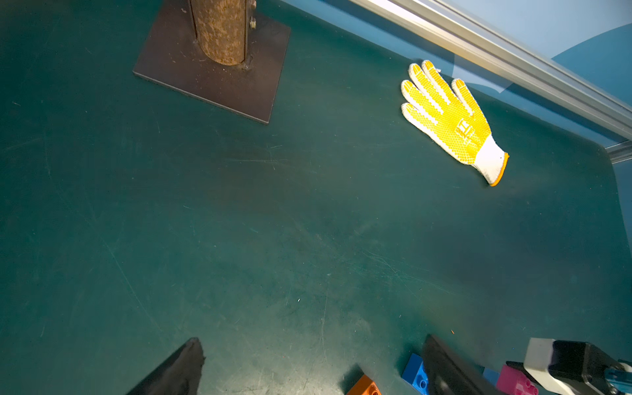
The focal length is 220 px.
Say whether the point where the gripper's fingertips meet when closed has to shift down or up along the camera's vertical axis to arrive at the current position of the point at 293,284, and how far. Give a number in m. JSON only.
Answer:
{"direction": "down", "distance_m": 0.029}

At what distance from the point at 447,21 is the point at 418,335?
1.286ft

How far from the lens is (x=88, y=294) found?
0.191m

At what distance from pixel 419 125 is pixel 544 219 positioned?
30.0 cm

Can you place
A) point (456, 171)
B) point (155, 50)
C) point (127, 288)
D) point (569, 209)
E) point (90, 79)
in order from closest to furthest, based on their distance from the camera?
1. point (127, 288)
2. point (90, 79)
3. point (155, 50)
4. point (456, 171)
5. point (569, 209)

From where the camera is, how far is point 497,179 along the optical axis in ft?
1.198

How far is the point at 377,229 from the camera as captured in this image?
0.292 m

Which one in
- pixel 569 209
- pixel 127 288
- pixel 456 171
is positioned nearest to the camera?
pixel 127 288

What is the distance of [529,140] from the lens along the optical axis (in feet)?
1.429

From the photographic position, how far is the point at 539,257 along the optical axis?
0.382 meters

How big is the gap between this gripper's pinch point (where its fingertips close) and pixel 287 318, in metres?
0.157

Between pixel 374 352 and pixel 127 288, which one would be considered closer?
pixel 127 288

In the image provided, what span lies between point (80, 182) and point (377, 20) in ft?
1.368

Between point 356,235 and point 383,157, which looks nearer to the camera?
point 356,235

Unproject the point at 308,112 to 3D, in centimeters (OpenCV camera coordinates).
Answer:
(-0.6, -11.9, 29.3)

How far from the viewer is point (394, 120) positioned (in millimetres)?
336

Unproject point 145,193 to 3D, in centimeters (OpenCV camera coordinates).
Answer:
(-16.5, -1.4, 21.9)

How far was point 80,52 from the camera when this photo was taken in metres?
0.226

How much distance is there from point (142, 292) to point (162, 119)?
164mm

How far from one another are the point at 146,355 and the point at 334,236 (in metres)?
0.210

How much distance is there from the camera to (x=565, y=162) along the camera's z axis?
461mm

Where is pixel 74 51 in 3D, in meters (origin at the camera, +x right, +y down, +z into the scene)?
(-0.241, -0.149, 0.225)

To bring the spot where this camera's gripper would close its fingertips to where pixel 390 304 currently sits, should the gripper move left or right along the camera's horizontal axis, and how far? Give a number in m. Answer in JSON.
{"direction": "right", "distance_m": 0.098}

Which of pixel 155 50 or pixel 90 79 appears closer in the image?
pixel 90 79

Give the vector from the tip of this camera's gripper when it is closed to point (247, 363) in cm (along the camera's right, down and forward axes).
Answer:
(-6.5, 9.3, 12.3)

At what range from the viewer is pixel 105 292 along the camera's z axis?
0.195 metres

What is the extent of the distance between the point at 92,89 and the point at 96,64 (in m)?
0.028
